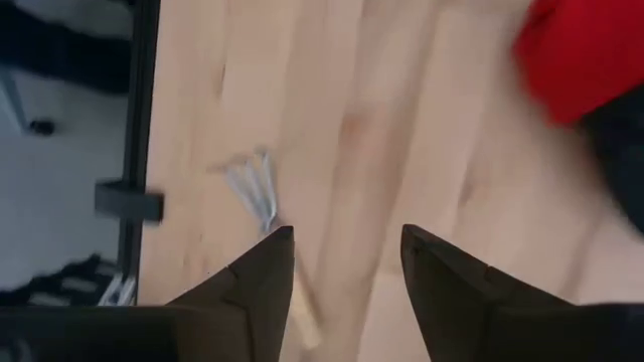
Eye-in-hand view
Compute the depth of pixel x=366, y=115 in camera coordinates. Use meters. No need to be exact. 0.23
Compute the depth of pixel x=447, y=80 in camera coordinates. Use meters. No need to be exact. 0.22
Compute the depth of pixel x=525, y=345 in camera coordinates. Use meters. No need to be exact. 0.05
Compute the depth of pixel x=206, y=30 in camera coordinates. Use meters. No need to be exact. 0.24
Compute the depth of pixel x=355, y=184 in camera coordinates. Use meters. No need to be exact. 0.24
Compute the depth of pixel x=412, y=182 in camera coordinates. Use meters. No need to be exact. 0.24
